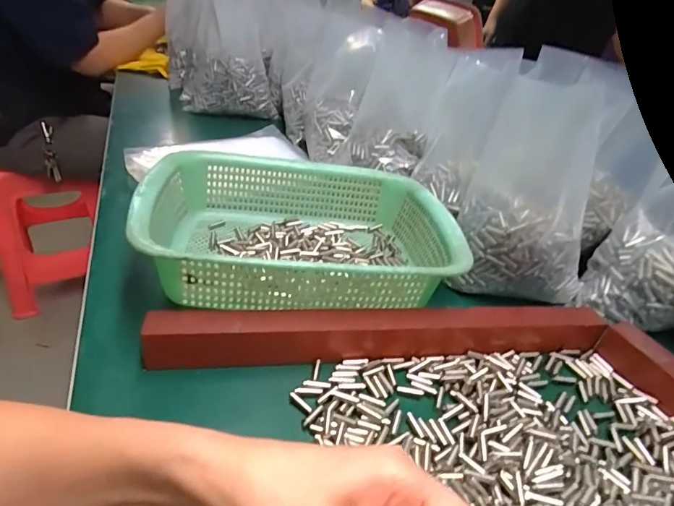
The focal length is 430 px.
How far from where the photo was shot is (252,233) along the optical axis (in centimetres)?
48.7

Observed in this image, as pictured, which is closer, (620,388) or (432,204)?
(620,388)

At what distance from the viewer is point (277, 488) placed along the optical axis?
17.3 centimetres

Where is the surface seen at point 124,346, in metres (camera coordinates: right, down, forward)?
(-0.167, 0.073, 0.339)

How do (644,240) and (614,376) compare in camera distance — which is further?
(644,240)

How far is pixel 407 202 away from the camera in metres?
0.51

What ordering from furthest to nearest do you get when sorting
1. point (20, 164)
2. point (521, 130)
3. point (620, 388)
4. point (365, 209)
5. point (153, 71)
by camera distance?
point (20, 164) > point (153, 71) > point (365, 209) > point (521, 130) > point (620, 388)

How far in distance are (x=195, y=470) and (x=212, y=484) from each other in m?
0.01

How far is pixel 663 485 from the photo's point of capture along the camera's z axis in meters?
0.30

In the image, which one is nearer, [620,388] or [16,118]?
[620,388]

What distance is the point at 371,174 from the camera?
20.93 inches

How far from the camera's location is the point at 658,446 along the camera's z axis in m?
0.33

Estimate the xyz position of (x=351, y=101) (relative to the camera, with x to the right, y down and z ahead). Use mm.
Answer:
(22, -237, 677)

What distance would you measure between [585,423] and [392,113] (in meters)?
0.43

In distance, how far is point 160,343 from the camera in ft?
1.03

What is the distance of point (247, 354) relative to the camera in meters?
0.34

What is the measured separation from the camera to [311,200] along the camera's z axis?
0.53m

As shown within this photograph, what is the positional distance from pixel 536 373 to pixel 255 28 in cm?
77.0

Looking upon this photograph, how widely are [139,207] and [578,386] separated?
40.4cm

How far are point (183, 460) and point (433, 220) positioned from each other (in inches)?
13.62

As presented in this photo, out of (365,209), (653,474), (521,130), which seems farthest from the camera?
(365,209)

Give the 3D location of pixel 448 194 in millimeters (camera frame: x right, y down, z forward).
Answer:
(131, -69, 508)

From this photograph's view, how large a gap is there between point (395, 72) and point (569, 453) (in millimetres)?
475
